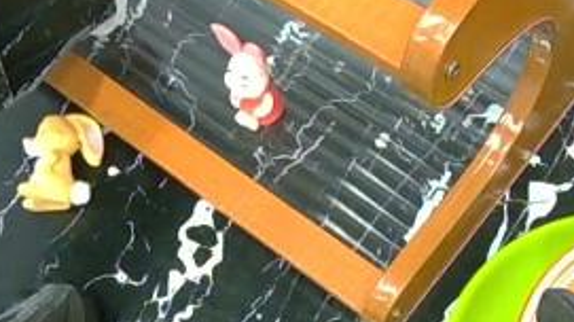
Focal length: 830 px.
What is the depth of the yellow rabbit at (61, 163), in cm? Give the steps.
Actual size ≈ 5.0 cm
Opposite edges: (54, 212), (69, 114)
Size in pixels = √((69 - 54)² + (212 - 114)²) = 99 px
Depth = focal length · actual size / size in pixels = 830 · 5.0 / 99 = 41.9 cm
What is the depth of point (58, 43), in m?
0.366
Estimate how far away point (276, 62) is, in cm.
43.0
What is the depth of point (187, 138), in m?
0.391
